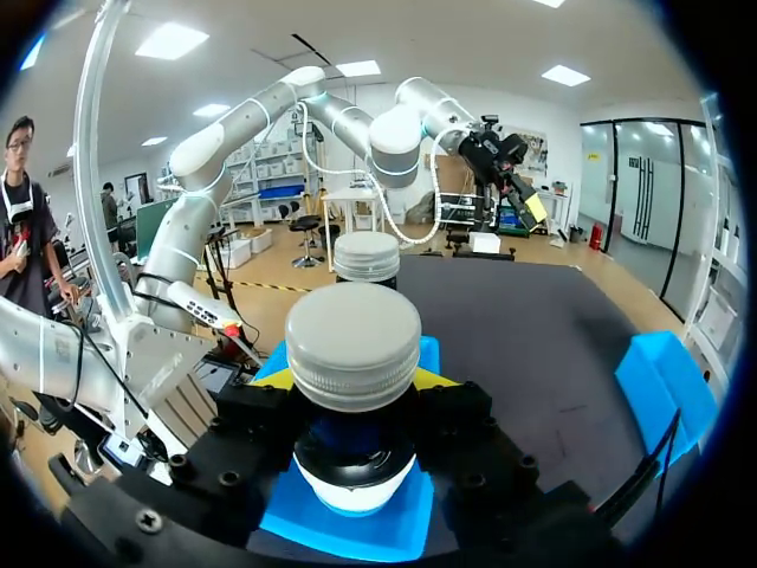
**Question:** In this image, is the cap at (353, 331) narrower than 8 centimeters? Return JSON.
**Answer:** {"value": true}

**Question:** What's the range from the camera to the cap at (353, 331), in cm? A rough figure will do. Return JSON.
**Answer:** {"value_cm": 8}

